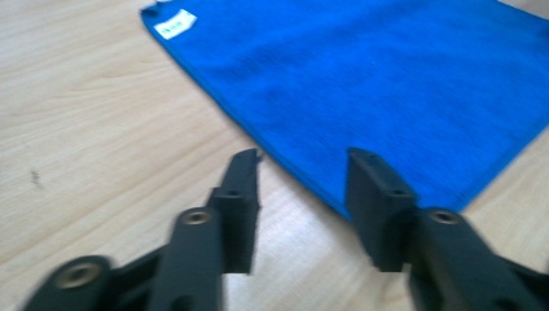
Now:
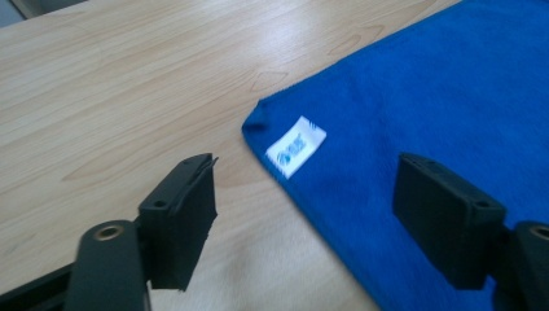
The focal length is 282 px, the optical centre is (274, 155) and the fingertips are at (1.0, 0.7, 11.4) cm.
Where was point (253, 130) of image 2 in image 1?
[148, 13]
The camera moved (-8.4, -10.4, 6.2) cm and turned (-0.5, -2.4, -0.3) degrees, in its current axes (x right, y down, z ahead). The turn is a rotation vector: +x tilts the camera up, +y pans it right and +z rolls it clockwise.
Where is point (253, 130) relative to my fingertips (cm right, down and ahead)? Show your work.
Match in image 1: (148, 13)
Lens distortion: small
Without the rotation = (148, 13) rotated by (0.5, 2.4, 0.3) degrees = (162, 12)
Parallax in y = 12 - 130 = -118 px
Pixels from centre = 12 - 155 = -143 px
Depth = (focal length * move down - pixels from centre * move ahead) / parallax = (282 * (-10.4) - (-143) * 6.2) / (-118) = (-2932.8 - (-886.6)) / (-118) = -2046.2 / (-118) = 17.3 cm
Right of the camera = (x - centre x) * depth / focal length = (253 - 274) * 17.3 / 282 = -1.3 cm
Down from the camera = (y - centre y) * depth / focal length = (130 - 155) * 17.3 / 282 = -1.5 cm
Offset = (right, down, depth) - fingertips = (-1.3, -1.5, 17.3) - (1.0, 0.7, 11.4) = (-2.3, -2.2, 5.9) cm
If I closed now, would that point be between the fingertips? no
